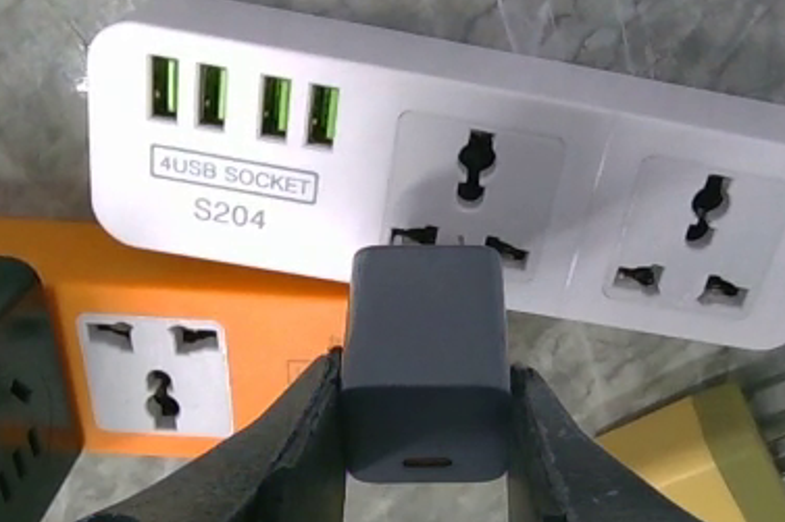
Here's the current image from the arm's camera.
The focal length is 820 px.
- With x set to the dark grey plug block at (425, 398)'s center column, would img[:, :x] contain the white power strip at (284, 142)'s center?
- Yes.
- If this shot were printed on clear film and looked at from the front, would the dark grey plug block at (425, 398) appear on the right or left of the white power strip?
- Right.
